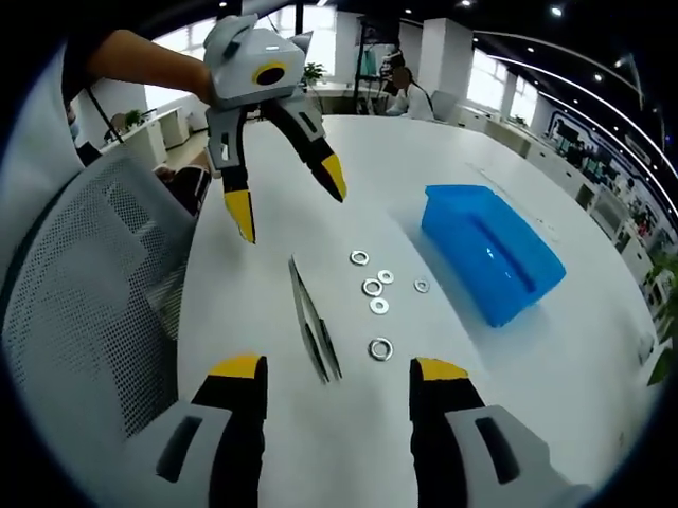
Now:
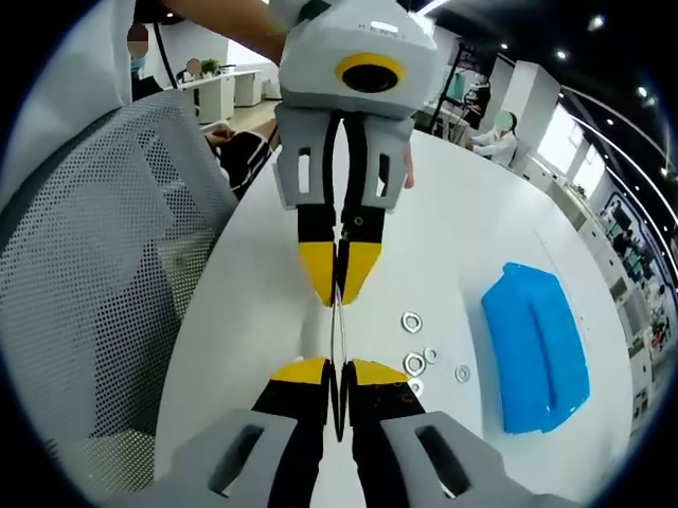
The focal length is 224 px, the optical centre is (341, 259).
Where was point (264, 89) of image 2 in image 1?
[189, 123]
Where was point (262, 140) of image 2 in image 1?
[201, 170]
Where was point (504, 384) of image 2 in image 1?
[468, 285]
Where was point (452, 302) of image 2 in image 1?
[393, 234]
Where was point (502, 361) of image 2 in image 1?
[457, 266]
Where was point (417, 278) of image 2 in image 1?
[356, 225]
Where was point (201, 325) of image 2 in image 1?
[194, 314]
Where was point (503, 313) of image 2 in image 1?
[441, 227]
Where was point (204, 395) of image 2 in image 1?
[209, 366]
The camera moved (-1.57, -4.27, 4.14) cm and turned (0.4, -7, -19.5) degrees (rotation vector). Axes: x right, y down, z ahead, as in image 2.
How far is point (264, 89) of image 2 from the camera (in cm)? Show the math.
Same point in image 1: (189, 123)
Lens distortion: too large to triangulate
Depth by eye ≈ 325.3 cm
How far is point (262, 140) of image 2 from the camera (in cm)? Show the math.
Same point in image 1: (201, 170)
Lens distortion: too large to triangulate
Depth by eye ≈ 64.8 cm
